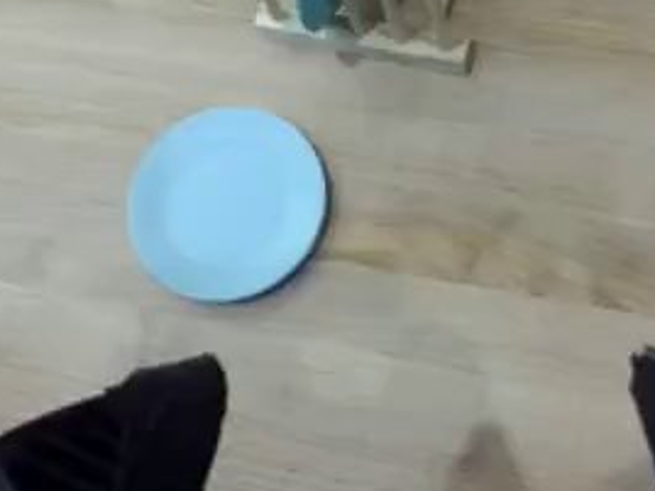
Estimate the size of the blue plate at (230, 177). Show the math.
Physical span ≈ 11.4 cm
Opposite edges: (130, 205), (326, 205)
Span in the image = 326 − 130 = 196 px
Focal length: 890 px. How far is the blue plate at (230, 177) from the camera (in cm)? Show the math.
Depth = focal length × physical span / span in the image = 890 × 11.4 / 196 = 51.8 cm
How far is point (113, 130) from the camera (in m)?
0.529
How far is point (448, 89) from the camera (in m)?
0.506
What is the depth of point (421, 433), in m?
0.466
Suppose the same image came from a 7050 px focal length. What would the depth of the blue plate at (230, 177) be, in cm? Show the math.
Depth = focal length × physical span / span in the image = 7050 × 11.4 / 196 = 410.1 cm
